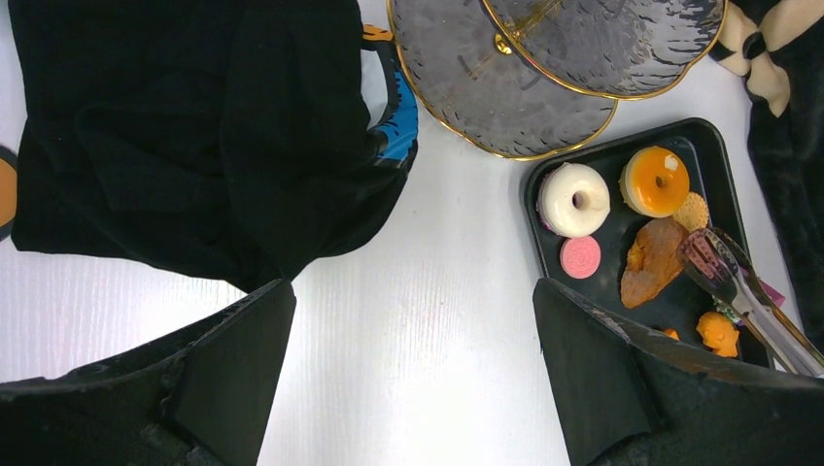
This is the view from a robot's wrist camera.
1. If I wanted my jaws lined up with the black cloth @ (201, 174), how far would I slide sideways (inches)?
5.8 left
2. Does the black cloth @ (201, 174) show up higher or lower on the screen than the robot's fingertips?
higher
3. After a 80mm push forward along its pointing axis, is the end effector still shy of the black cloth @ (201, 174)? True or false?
true
